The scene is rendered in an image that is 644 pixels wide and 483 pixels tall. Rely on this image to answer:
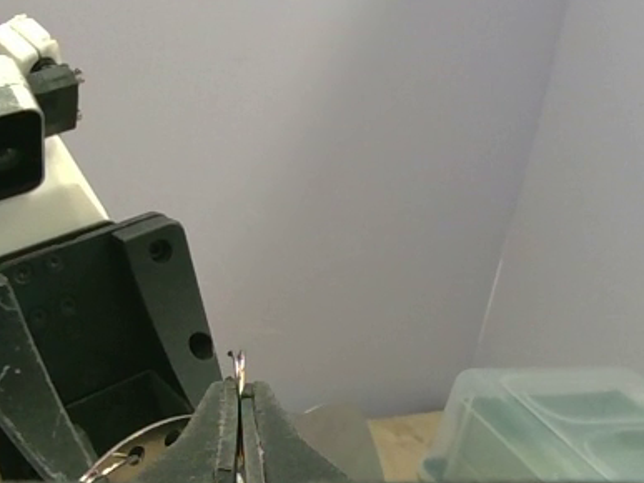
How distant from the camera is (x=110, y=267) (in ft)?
0.738

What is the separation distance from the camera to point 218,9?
71.5 cm

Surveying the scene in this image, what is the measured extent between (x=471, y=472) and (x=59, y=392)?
0.459 m

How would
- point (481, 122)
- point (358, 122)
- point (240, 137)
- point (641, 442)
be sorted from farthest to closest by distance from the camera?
point (481, 122) > point (358, 122) > point (240, 137) > point (641, 442)

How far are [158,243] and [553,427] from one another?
426 mm

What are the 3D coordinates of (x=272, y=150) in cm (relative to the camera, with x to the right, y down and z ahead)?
(-5.7, -9.9, 79.3)

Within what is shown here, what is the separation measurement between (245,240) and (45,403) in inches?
24.28

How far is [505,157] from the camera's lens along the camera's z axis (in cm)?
95.4

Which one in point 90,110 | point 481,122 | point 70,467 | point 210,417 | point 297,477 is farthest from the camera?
point 481,122

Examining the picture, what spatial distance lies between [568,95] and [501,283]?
0.855ft

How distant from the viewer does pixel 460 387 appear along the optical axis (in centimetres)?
63.8

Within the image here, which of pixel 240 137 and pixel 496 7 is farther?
pixel 496 7

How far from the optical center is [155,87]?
0.709m

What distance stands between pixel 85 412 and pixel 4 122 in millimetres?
92

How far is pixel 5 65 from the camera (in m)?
0.199

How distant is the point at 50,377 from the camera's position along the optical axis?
214mm

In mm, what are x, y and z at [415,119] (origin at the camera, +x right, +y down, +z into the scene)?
(108, -145, 870)

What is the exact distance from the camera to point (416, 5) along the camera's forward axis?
0.820m

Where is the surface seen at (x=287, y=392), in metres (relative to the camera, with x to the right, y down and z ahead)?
(-0.046, 0.189, 0.905)

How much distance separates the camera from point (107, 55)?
676mm

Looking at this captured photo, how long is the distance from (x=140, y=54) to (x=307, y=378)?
44.8cm

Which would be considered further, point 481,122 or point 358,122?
point 481,122

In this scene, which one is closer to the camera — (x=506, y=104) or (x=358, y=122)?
(x=358, y=122)
